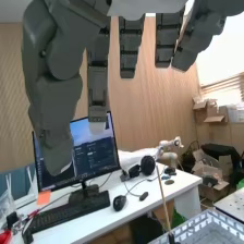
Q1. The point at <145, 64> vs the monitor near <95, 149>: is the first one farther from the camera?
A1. yes

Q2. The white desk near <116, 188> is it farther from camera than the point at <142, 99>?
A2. no

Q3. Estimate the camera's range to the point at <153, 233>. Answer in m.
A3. About 1.037 metres.

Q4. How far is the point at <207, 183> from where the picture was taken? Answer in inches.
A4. The camera is 80.3 inches from the point at <207, 183>.

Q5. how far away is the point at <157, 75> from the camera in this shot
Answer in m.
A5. Depth: 3.122 metres.

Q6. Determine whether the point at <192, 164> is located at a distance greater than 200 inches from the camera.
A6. no

